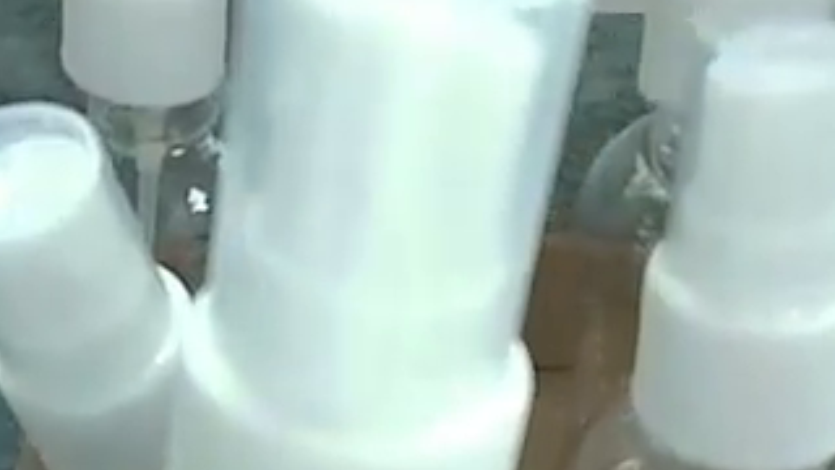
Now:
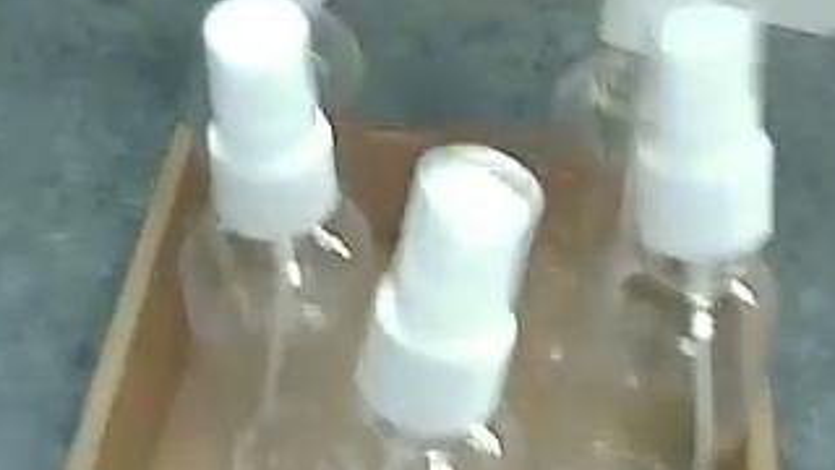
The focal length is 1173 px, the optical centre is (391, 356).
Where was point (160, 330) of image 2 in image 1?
out of view
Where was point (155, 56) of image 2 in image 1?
hidden
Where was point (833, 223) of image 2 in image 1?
out of view
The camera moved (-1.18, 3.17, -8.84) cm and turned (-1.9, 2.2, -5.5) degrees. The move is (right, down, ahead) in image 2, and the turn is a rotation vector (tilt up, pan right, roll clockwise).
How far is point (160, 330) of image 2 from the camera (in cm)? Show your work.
Match in image 1: out of view, so can't triangulate
Depth ≈ 29.9 cm
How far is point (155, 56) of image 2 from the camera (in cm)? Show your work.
Match in image 1: hidden, so can't triangulate
Depth ≈ 40.3 cm
